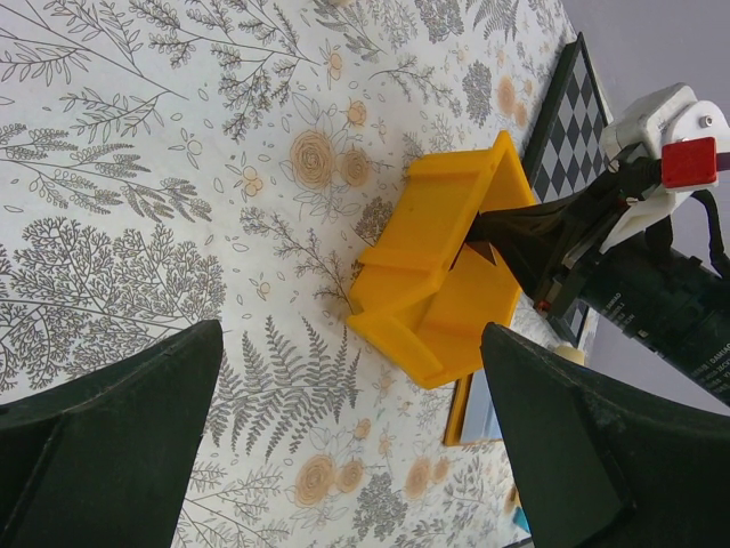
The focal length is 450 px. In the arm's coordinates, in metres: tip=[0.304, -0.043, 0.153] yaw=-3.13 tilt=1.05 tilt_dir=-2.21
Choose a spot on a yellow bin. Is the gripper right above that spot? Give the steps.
Yellow bin: at (424, 311)
Spot straight below the gripper: (168, 289)
Offset right in the picture ≈ 0.239 m
Offset up in the picture ≈ -0.042 m
Picture right, in the arm's axes = (cos(yaw), sin(yaw)) = (cos(-3.13), sin(-3.13)) = (-1.000, -0.012)
Picture up, in the arm's axes = (-sin(yaw), cos(yaw)) = (0.012, -1.000)
Move = offset right · picture right + offset up · picture up = 0.239 · (-1.000, -0.012) + (-0.042) · (0.012, -1.000) = (-0.240, 0.039) m
New position = tip + move = (0.304, -0.043) + (-0.240, 0.039) = (0.064, -0.004) m
Distance to move = √((-0.240)² + 0.039²) = 0.243 m
Lined up (within 0.02 m)? 0.243 ≥ 0.02, so no
